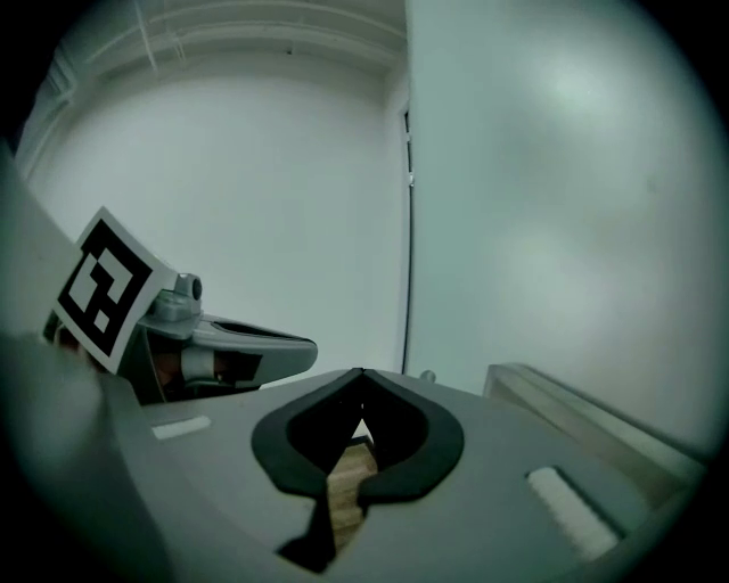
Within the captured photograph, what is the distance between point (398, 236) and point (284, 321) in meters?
0.66

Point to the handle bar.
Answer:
(594,428)

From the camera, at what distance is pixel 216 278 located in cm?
59.1

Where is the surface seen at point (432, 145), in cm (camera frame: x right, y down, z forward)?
(31.2, -67.6, 63.6)

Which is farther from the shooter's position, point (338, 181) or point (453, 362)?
point (338, 181)

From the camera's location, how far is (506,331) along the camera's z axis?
1.224ft

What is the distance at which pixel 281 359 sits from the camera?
122 mm

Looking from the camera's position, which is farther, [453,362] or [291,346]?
[453,362]

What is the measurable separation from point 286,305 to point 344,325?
0.28 m

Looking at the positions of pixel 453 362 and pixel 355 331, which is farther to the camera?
pixel 355 331

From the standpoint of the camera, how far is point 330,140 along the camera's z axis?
786mm

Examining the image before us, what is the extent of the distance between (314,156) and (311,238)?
46.8 centimetres

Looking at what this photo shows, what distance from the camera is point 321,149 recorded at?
0.77m

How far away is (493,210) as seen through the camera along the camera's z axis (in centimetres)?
41.4

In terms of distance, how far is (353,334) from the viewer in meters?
0.81

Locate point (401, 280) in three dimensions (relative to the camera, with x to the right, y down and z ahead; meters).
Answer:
(0.165, -0.040, 0.776)

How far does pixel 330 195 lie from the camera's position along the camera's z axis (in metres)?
0.78

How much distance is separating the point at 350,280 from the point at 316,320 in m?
0.24
